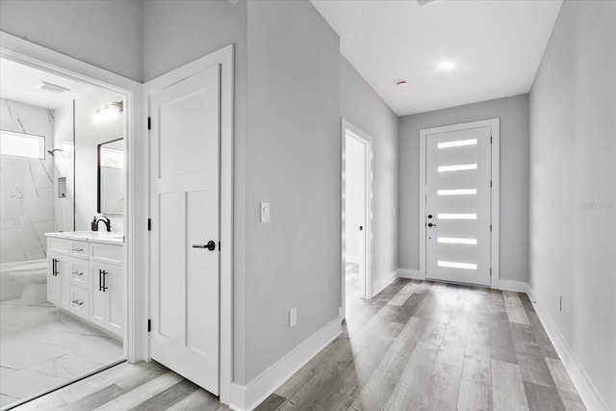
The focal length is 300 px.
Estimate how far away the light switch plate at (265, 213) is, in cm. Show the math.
Edge pixels: (265, 202), (265, 222)
Real size ≈ 12.4 cm
Apparent size = 222 - 202 = 20 px
Depth = focal length * real size / apparent size = 300 * 12.4 / 20 = 186.0 cm
